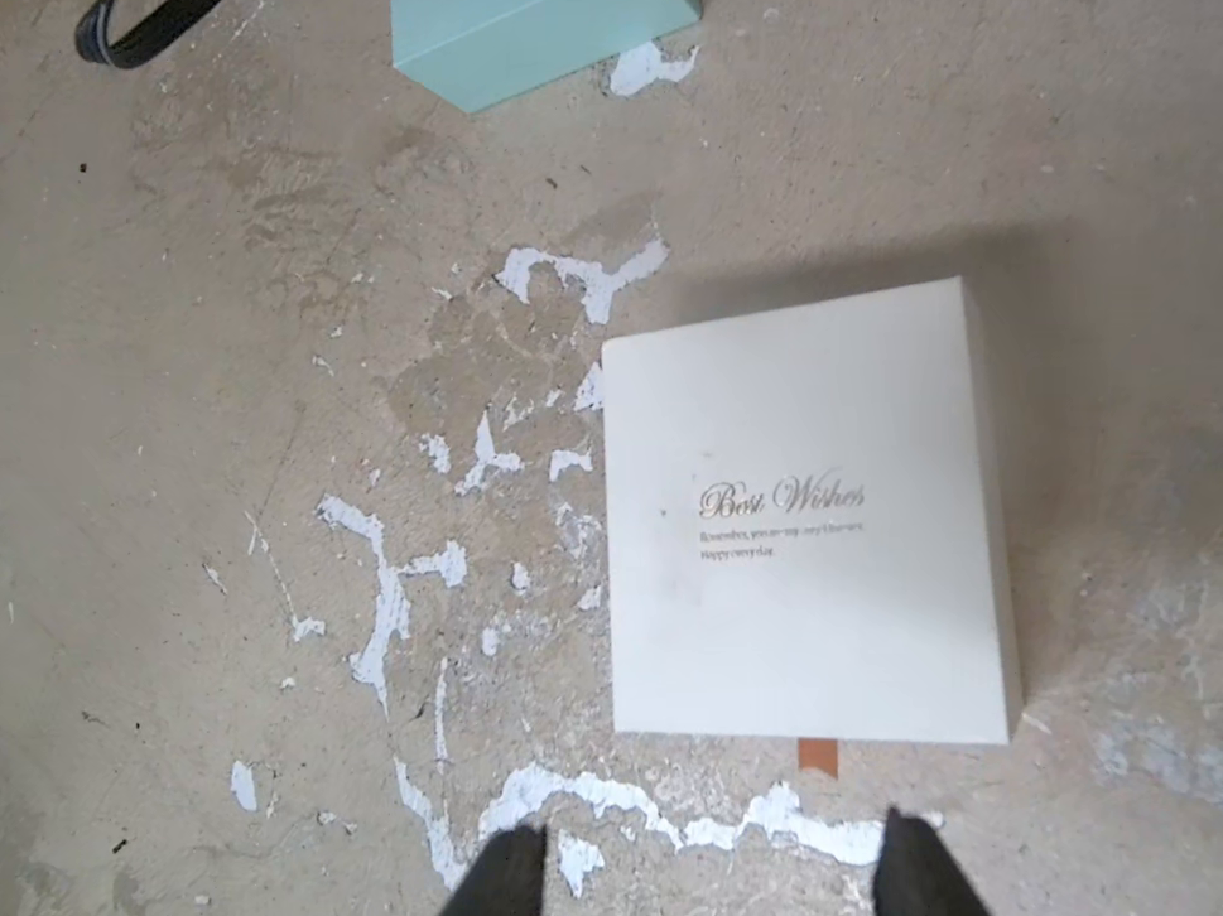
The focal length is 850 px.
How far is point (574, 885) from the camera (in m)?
0.247
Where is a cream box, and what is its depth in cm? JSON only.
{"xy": [803, 497], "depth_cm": 19.4}
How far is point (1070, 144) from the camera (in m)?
0.213
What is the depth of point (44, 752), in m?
0.358
